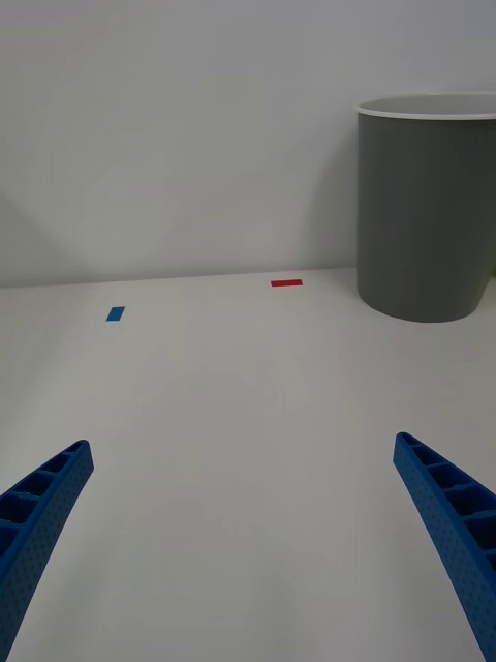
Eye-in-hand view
How far apart are the point at (121,642) and the point at (308,596) in real space, point to point? Answer: 0.112 metres.
How far apart are the point at (309,94) and the point at (446,455) in real space, point to point? Answer: 0.448 metres.
How far apart are the point at (254,544) and the point at (454,307) in real space, point to point? Answer: 0.363 metres.
Depth estimate for the point at (446,455), please. Answer: 0.328 metres.
